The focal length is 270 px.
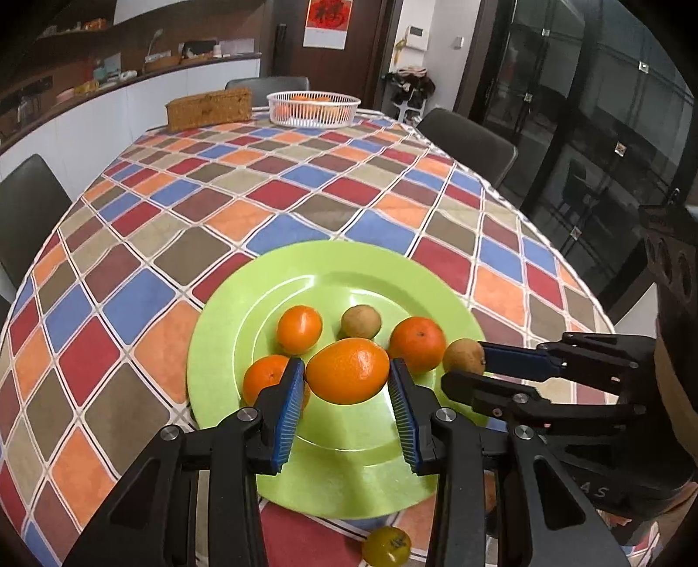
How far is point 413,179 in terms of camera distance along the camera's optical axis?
1.394ft

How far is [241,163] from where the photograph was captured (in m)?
0.392

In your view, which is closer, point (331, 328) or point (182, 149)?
point (331, 328)

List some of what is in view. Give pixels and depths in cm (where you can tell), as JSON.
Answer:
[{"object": "checked counter", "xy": [279, 196], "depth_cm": 32.6}, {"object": "green plate", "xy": [349, 480], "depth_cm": 12.5}, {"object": "white basket", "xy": [312, 108], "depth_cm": 52.6}, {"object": "wicker box", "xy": [210, 109], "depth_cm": 53.4}, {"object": "yellowish fruit", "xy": [386, 546]}, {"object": "brown round fruit", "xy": [463, 356], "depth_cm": 13.1}]

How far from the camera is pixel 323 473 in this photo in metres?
0.126

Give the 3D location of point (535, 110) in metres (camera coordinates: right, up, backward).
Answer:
(1.032, 1.017, -0.915)

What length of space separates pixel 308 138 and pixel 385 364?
0.558 metres

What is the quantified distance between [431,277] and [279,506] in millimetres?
215

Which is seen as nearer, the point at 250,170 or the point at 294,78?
the point at 250,170

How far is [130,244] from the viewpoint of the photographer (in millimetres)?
238

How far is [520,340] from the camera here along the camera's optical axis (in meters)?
0.225

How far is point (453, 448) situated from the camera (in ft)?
0.203

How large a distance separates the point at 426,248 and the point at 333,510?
269 millimetres

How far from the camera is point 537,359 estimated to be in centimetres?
11.8

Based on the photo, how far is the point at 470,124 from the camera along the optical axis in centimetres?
54.4

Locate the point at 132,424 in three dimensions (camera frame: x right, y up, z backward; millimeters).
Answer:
(-150, -90, -128)

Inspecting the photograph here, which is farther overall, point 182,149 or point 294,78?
point 294,78

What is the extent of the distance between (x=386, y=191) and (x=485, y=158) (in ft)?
1.103
